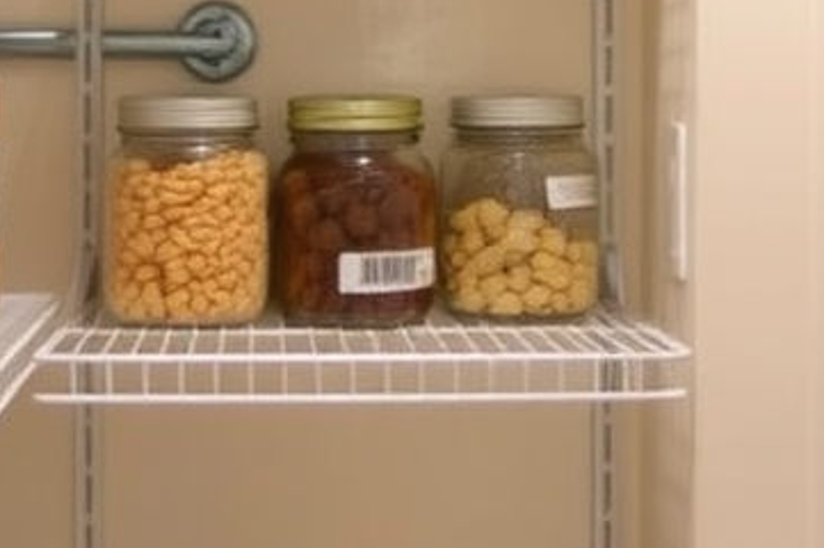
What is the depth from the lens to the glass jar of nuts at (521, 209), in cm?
202.1
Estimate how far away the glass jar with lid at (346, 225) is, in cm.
197.4
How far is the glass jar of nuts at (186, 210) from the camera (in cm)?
194.9
